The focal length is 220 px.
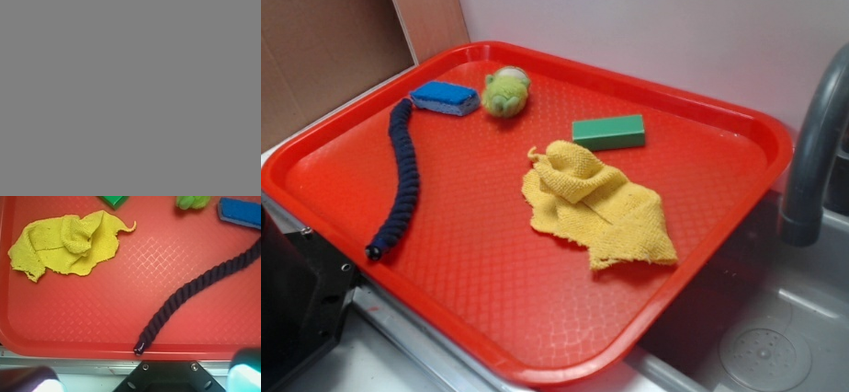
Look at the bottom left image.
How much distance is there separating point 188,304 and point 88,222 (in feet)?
0.49

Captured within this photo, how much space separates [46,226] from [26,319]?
0.12m

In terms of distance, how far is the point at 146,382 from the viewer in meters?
0.25

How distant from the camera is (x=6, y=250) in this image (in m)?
0.29

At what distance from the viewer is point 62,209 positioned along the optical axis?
29.7 cm

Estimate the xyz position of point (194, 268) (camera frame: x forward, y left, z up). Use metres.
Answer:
(0.274, -0.080, 0.031)

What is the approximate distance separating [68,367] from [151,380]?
0.11 m

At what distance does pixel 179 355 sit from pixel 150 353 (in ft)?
0.11

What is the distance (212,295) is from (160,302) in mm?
65

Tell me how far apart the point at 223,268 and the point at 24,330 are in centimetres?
25.9

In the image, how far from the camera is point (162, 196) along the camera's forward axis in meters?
0.29

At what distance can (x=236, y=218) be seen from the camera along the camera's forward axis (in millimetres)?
267

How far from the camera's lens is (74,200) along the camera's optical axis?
0.974 ft

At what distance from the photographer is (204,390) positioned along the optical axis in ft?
0.78

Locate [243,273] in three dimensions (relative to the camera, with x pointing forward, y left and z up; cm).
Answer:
(26.9, -14.3, 2.6)

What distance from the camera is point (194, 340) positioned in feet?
0.87

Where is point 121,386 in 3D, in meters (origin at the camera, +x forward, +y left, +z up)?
(0.250, 0.011, -0.105)

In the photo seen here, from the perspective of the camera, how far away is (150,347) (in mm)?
259
